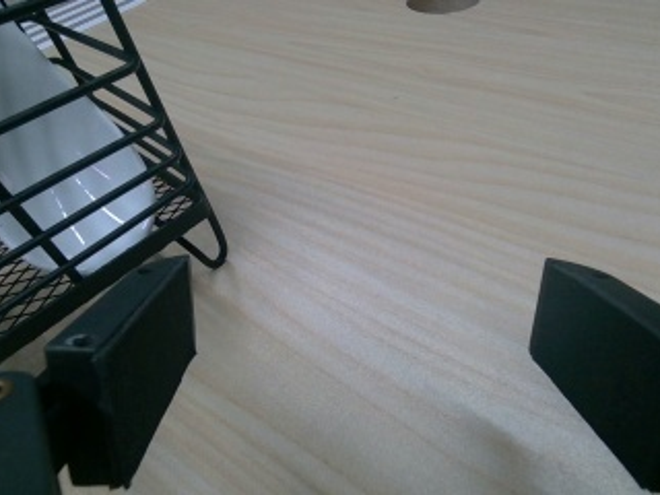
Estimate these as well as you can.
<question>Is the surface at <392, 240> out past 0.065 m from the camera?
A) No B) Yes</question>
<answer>B</answer>
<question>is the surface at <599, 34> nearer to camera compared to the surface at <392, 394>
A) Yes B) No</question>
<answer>B</answer>
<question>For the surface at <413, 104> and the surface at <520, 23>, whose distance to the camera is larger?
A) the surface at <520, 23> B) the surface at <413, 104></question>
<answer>A</answer>
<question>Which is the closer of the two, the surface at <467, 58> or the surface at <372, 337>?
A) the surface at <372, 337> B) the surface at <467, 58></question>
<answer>A</answer>
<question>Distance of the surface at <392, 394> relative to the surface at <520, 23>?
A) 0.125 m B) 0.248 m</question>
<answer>B</answer>
